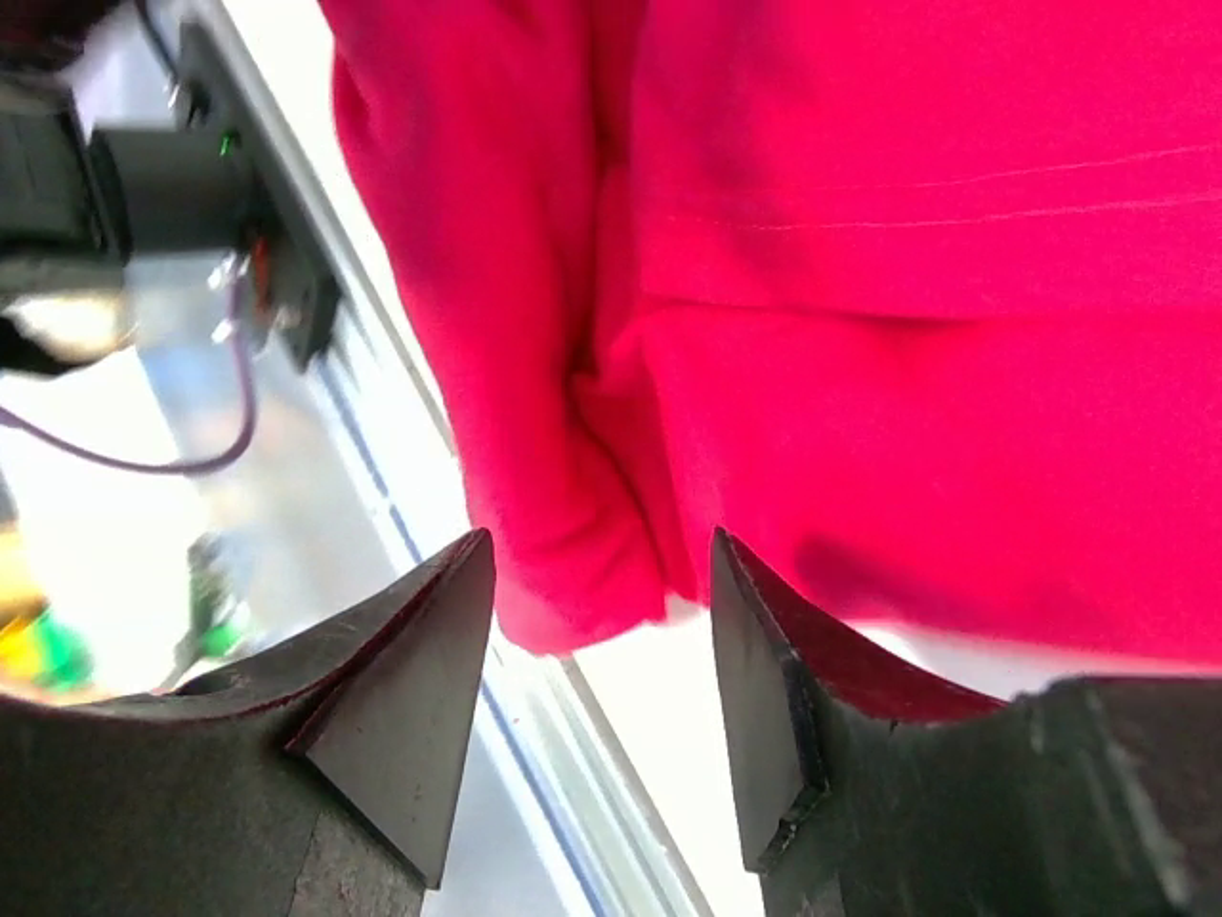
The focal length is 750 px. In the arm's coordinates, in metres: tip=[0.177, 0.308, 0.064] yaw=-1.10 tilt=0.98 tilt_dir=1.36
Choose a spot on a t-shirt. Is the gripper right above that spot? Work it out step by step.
T-shirt: pixel (860, 287)
Where the gripper would land: (716, 505)
Gap right in the picture ~ 0.031 m
Gap up in the picture ~ 0.050 m
Picture right, in the arm's axes = (cos(yaw), sin(yaw)) = (cos(-1.10), sin(-1.10)) = (0.454, -0.891)
Picture up, in the arm's axes = (-sin(yaw), cos(yaw)) = (0.891, 0.454)
Move = gap right * picture right + gap up * picture up = 0.031 * (0.454, -0.891) + 0.050 * (0.891, 0.454) = (0.059, -0.005) m
Target = tip + move = (0.177, 0.308) + (0.059, -0.005) = (0.236, 0.303) m
Length of the move = sqrt(0.059**2 + (-0.005)**2) = 0.059 m
Lined up (within 0.02 m)? 0.059 >= 0.02, so no
